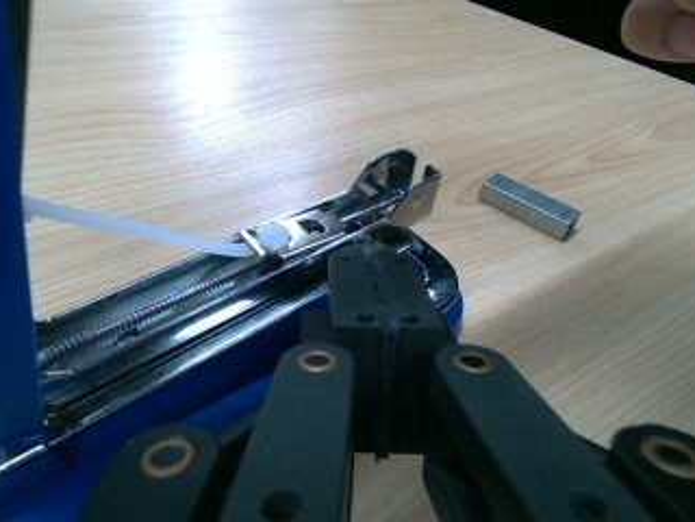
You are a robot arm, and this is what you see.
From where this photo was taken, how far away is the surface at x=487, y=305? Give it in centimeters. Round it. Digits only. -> 15
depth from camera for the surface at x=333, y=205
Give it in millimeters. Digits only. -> 106
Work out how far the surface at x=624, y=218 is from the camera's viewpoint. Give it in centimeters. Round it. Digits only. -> 20
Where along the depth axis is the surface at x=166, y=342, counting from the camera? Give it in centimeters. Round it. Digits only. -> 9
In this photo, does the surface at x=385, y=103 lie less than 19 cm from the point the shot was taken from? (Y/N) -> N.
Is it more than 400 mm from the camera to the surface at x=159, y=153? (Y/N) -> N.
